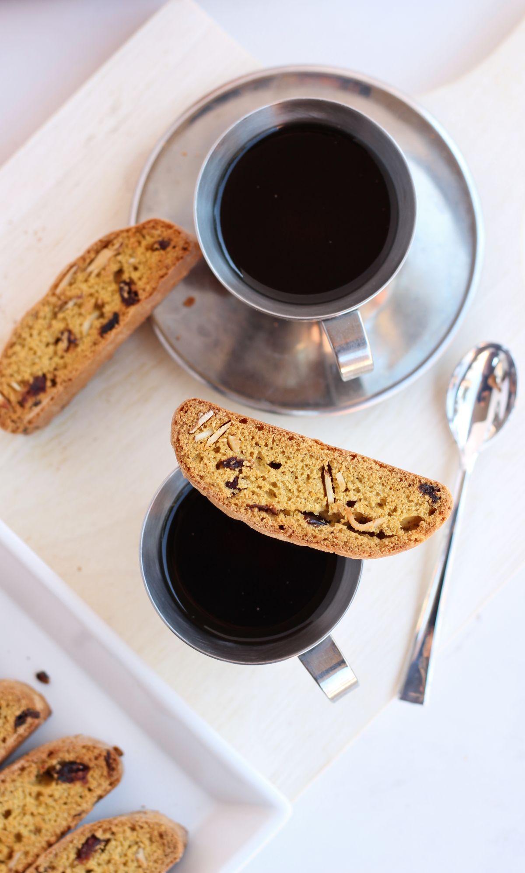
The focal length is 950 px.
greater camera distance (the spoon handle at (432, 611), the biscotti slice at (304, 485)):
the spoon handle
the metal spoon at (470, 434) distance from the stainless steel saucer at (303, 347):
68 millimeters
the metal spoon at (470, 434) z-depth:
339 millimeters
